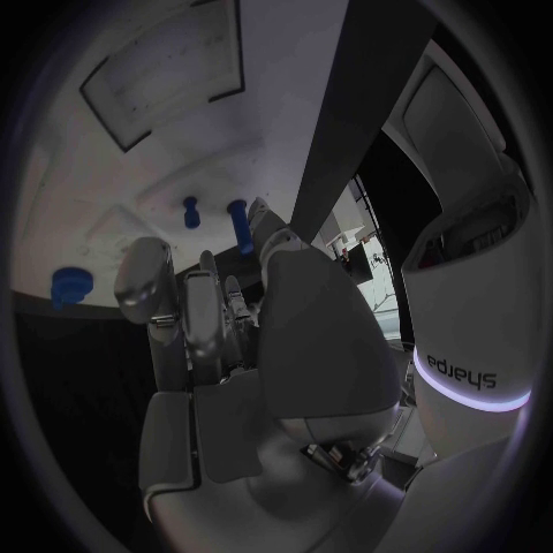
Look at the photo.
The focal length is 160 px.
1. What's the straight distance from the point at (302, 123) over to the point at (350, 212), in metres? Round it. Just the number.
1.69
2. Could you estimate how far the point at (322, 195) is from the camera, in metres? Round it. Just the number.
0.23
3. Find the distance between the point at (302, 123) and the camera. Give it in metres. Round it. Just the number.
0.10
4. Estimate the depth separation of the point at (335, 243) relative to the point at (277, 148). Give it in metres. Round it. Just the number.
1.44
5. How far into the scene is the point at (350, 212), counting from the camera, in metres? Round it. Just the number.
1.51
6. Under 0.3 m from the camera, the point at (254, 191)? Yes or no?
Yes.
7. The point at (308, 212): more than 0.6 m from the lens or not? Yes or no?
No.
